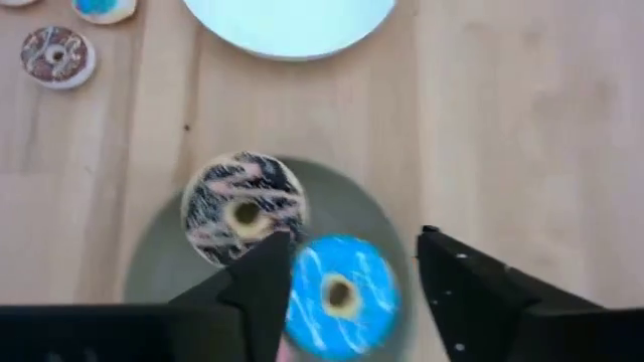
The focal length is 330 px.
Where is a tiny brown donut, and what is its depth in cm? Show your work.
Pixel: (56, 54)
Opposite edges: (58, 26), (58, 88)
Span in pixels = 88 - 26 = 62 px
Actual span ≈ 4.8 cm
Depth = focal length * actual span / span in pixels = 330 * 4.8 / 62 = 25.5 cm
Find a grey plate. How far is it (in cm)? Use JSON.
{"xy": [168, 267], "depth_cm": 23.2}
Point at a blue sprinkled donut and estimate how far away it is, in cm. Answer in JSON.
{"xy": [345, 297], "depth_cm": 22.0}
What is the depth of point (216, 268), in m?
0.237
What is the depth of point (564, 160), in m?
0.286
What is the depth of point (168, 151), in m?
0.251
